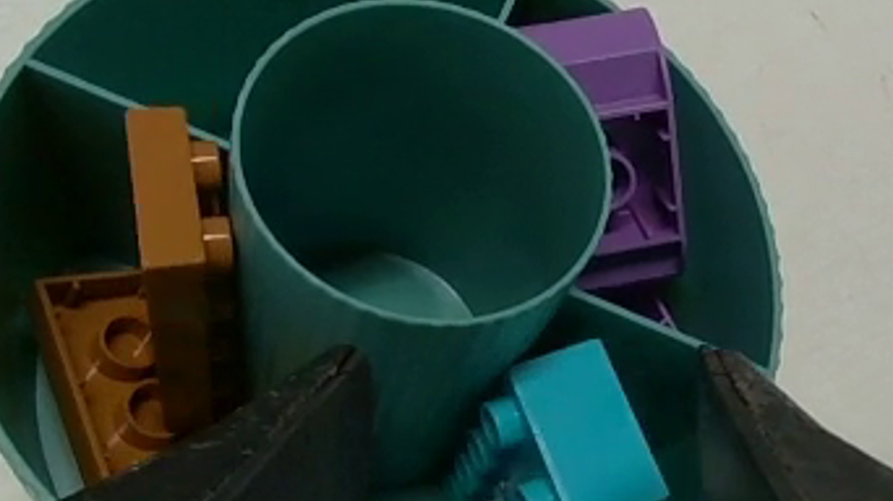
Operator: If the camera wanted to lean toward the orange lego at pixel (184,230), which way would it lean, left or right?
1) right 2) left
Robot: 2
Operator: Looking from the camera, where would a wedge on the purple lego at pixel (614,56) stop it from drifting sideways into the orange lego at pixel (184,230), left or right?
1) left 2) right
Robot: 1
